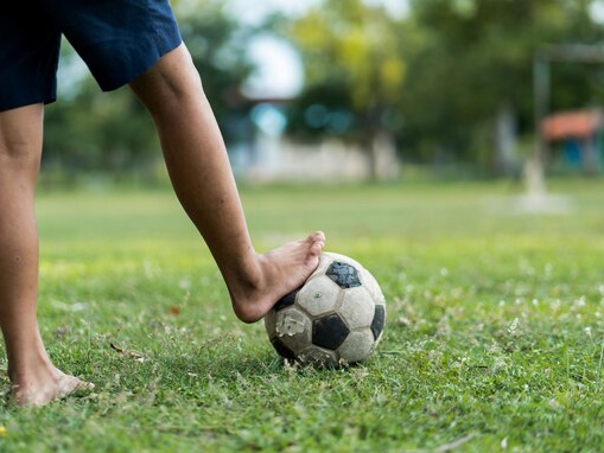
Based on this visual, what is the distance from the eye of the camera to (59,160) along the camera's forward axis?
173 feet

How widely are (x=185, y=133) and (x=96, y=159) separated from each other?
2027 inches

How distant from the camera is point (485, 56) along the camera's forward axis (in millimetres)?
39234

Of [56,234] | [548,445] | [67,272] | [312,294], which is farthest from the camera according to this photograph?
[56,234]

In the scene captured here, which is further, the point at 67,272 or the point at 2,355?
the point at 67,272

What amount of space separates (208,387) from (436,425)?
0.74 metres

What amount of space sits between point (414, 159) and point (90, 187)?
40.1m

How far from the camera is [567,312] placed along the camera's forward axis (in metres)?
4.13

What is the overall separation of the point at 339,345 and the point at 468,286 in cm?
238

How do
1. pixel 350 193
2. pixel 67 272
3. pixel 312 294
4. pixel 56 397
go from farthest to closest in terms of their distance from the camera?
pixel 350 193, pixel 67 272, pixel 312 294, pixel 56 397

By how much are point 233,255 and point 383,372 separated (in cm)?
63

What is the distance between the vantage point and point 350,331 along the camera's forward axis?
3033 millimetres

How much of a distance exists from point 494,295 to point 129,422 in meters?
2.97

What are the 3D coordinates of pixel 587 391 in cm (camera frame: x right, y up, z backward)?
(87, -50, -270)

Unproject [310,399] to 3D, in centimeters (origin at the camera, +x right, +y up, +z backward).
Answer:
(2, -49, -255)

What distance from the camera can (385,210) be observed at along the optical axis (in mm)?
17606

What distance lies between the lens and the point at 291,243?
10.2ft

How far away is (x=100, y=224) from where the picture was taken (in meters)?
13.9

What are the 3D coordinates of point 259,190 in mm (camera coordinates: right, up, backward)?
(-1724, 1461, -36097)

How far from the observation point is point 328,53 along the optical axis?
44.3 metres

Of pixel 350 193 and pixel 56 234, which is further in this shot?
pixel 350 193

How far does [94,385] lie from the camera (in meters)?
2.70
